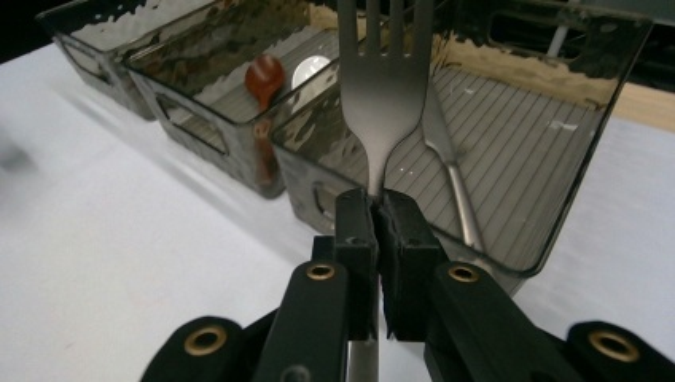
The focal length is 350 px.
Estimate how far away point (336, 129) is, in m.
0.28
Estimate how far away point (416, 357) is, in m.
0.19
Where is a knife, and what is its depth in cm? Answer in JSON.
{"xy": [435, 126], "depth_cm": 30.5}
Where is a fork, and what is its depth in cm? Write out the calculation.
Position in the image: (382, 77)
Edge pixels: (341, 101), (424, 101)
Span in pixels = 424 - 341 = 83 px
Physical span ~ 2.0 cm
Depth = focal length * physical span / span in pixels = 350 * 2.0 / 83 = 8.4 cm
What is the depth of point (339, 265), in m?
0.07
